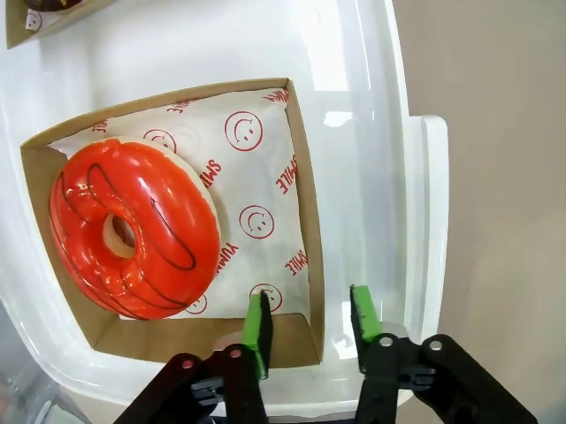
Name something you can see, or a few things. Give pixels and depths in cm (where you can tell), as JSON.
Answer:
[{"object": "brown cardboard box", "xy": [301, 177], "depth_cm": 13.7}, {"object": "red glazed donut", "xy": [133, 230]}]

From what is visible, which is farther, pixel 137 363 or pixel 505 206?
pixel 137 363

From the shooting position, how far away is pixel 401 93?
116mm

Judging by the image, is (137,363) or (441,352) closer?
(441,352)

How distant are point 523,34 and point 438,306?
15.5 cm

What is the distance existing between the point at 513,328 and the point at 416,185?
0.510ft

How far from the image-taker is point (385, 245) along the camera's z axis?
0.490ft

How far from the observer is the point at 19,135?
147 mm

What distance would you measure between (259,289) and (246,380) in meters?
0.075

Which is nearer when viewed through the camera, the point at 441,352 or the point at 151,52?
the point at 441,352

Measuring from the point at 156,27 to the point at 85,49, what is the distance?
43mm

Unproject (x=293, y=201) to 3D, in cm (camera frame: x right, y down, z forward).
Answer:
(0.5, -0.7, 14.7)

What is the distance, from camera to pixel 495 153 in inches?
5.56

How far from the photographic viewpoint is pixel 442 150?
0.382 feet

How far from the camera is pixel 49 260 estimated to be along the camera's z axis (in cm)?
14.0

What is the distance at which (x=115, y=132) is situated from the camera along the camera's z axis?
134 millimetres

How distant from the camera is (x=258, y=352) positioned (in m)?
0.111

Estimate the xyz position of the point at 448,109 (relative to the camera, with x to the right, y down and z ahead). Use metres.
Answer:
(0.082, -0.052, 0.137)
